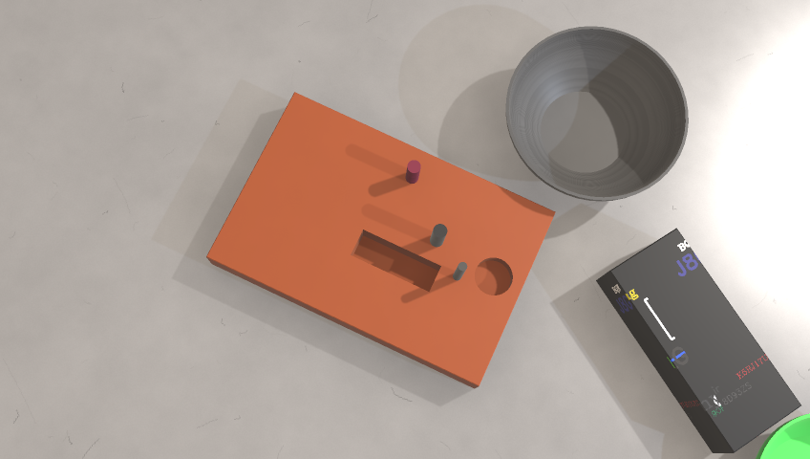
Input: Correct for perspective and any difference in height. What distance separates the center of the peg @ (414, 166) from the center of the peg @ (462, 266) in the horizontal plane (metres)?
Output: 0.075 meters
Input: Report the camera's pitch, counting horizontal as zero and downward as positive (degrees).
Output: 76°
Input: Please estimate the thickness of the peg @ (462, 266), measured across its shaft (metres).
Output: 0.006 meters
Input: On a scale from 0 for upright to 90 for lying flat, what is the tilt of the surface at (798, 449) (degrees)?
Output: 90°
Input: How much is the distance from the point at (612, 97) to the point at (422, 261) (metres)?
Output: 0.189 meters
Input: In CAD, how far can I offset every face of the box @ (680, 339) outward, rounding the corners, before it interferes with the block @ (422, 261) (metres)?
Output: 0.047 meters
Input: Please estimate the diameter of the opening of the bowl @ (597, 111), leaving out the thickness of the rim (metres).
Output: 0.122 meters
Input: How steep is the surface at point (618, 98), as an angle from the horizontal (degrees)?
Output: 39°
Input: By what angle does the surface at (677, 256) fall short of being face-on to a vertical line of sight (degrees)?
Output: 0°
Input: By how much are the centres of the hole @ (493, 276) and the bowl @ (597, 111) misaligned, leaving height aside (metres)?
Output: 0.132 meters
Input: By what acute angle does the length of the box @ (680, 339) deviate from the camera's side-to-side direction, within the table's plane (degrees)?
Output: 58°
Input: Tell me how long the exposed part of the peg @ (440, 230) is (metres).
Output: 0.028 meters
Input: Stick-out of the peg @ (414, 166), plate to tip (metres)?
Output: 0.025 meters
